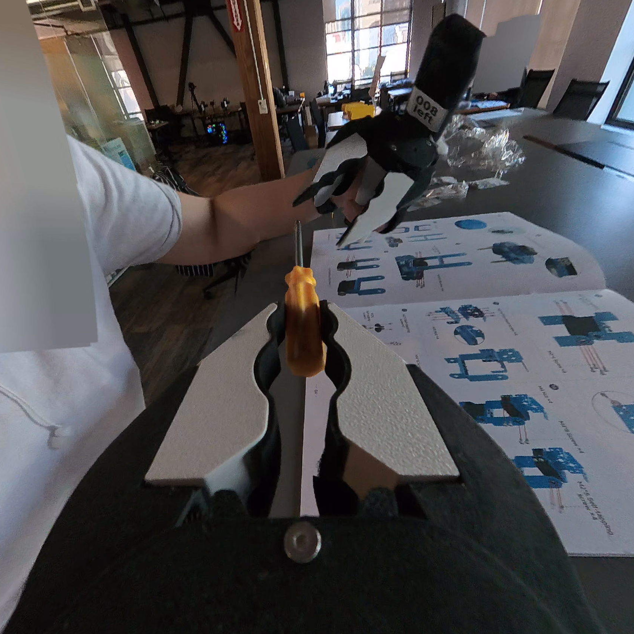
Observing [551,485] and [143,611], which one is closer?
[143,611]

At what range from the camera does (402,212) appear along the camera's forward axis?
30.1 cm

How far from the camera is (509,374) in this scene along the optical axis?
22.9cm

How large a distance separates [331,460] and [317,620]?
0.515 ft

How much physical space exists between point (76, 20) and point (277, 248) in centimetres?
410.3

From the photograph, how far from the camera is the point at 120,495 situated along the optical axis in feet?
0.19

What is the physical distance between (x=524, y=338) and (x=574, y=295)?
0.08 metres

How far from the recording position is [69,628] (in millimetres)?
38

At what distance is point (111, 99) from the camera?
3.11 meters

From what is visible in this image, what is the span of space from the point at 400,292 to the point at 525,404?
14.8 cm

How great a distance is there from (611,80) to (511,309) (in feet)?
19.19

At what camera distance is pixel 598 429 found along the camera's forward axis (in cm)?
19.1

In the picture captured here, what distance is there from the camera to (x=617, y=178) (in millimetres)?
513

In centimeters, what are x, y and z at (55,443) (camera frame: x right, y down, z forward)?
(-19.2, 9.4, 21.1)

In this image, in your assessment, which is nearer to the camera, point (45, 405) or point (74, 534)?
point (74, 534)

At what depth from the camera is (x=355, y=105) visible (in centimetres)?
405.2

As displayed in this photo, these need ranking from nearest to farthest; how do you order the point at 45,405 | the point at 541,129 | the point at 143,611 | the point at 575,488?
the point at 143,611, the point at 575,488, the point at 45,405, the point at 541,129

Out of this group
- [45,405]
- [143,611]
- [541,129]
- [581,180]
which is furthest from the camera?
[541,129]

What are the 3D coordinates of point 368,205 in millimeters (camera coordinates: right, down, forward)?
(45, -97, 272)

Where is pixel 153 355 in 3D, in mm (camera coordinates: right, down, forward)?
(-1147, 276, 2073)

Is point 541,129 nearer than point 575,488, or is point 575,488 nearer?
point 575,488

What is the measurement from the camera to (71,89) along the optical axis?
8.666 feet
